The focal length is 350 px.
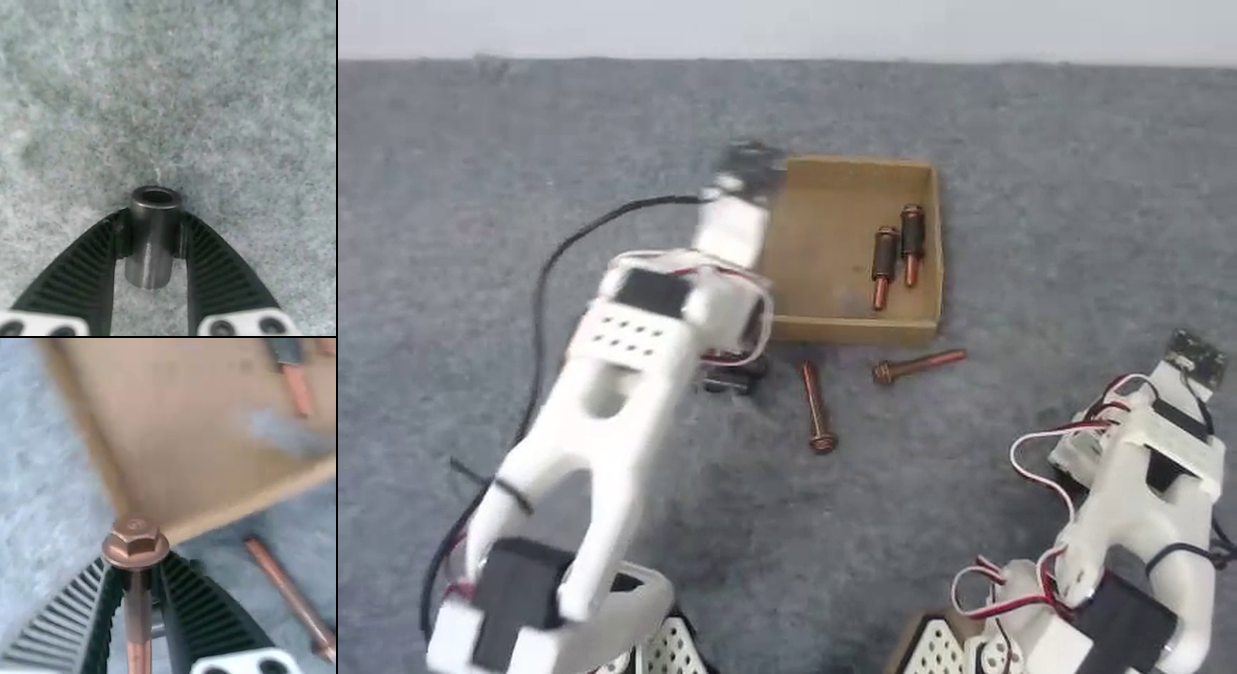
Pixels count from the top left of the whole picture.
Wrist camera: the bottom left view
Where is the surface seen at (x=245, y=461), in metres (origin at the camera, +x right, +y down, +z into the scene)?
(0.042, -0.024, 0.194)

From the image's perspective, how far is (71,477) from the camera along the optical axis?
19.3cm

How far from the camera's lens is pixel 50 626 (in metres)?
0.089

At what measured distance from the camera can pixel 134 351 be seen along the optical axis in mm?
197

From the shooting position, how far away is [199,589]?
10.3cm

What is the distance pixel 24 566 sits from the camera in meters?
0.195

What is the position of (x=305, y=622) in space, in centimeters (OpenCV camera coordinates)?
(7.2, 6.1, 18.5)

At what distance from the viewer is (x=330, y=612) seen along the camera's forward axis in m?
0.184

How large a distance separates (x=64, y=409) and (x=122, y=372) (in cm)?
3.8

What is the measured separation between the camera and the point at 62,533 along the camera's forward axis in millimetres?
194

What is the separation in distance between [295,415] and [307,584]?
9.0 cm

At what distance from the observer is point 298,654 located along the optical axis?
18.6cm

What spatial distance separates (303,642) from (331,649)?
0.014 meters

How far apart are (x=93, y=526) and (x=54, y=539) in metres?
0.023

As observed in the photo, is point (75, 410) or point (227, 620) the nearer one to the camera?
point (227, 620)

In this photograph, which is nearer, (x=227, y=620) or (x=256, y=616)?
(x=227, y=620)
